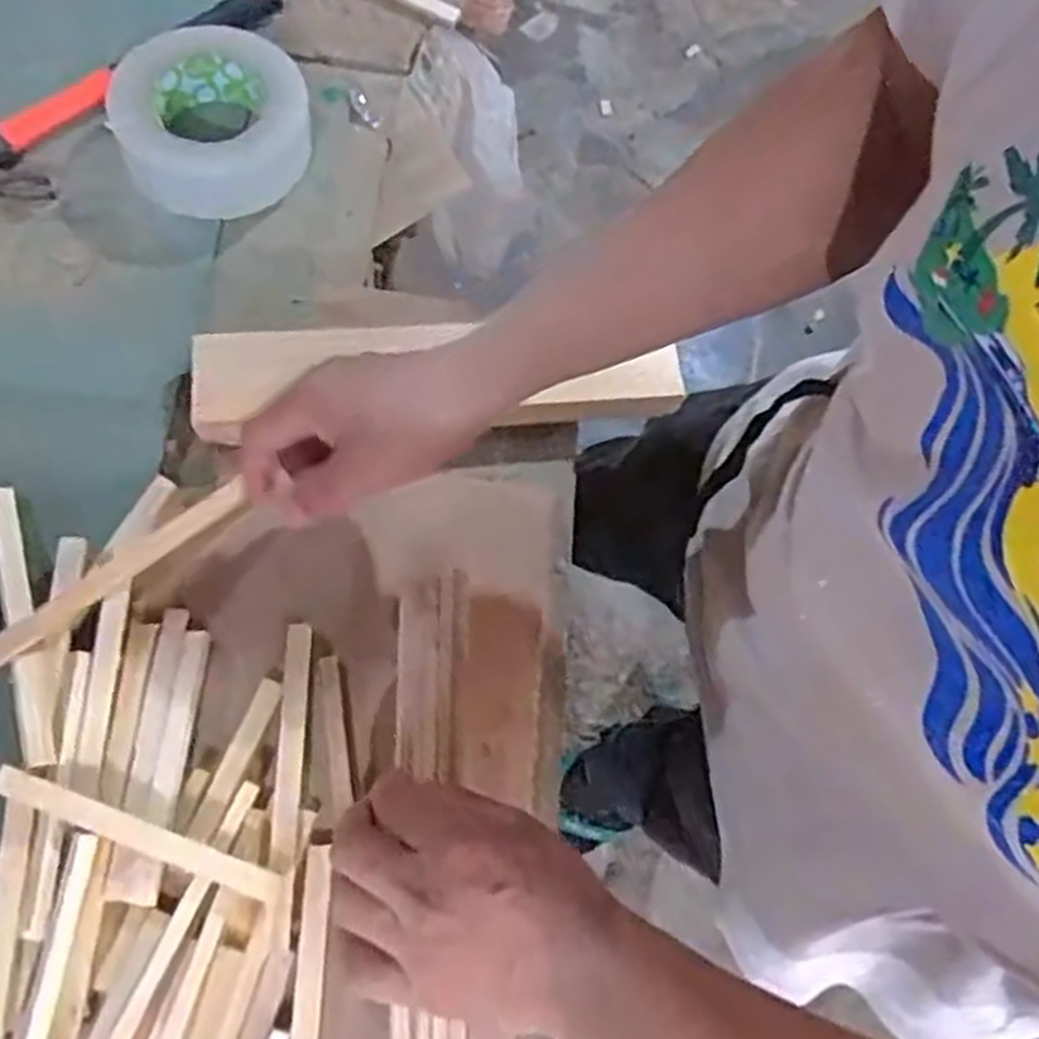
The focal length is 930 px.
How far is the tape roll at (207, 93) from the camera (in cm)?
66.4
